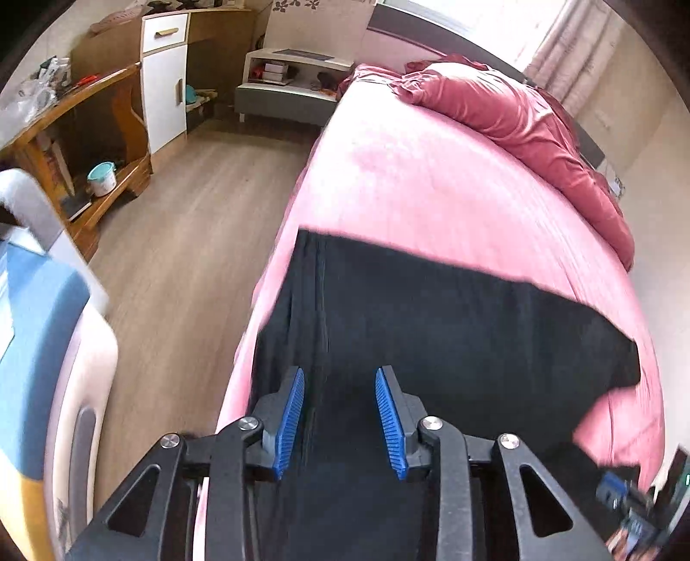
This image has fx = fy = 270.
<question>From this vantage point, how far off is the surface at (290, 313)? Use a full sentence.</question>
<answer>The surface at (290, 313) has a depth from the camera of 7.3 inches.</answer>
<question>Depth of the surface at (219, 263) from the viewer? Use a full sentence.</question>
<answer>From the lens, the surface at (219, 263) is about 28.5 inches away.</answer>
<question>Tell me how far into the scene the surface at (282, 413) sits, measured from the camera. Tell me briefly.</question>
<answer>The surface at (282, 413) sits 3.1 inches from the camera.</answer>
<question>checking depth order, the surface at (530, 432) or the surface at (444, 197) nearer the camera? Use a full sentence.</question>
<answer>When the surface at (530, 432) and the surface at (444, 197) are compared by distance to the camera, the closer is the surface at (530, 432).</answer>
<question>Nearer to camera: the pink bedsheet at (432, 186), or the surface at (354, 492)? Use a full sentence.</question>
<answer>Between the pink bedsheet at (432, 186) and the surface at (354, 492), the lens is nearest to the surface at (354, 492).</answer>
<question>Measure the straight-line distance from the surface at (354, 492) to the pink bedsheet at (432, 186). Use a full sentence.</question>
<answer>A straight line from the surface at (354, 492) to the pink bedsheet at (432, 186) would be 15.1 inches long.</answer>
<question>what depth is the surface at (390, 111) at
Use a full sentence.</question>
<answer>The range from the camera to the surface at (390, 111) is 20.5 inches.</answer>
